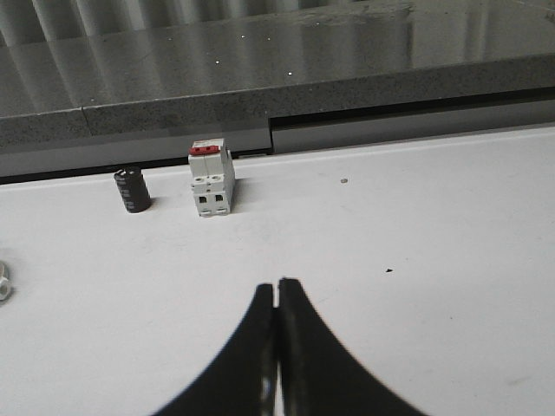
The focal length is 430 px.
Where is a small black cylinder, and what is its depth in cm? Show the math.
Location: (130, 179)
Edge pixels: (125, 167), (140, 210)
Span in pixels = sqrt((140 - 125)**2 + (210 - 167)**2) = 46 px
Actual span ~ 5.2 cm
Distance = focal length * actual span / span in pixels = 430 * 5.2 / 46 = 48.6 cm
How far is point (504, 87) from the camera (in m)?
0.519
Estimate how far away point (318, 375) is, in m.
0.071
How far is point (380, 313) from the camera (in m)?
0.325
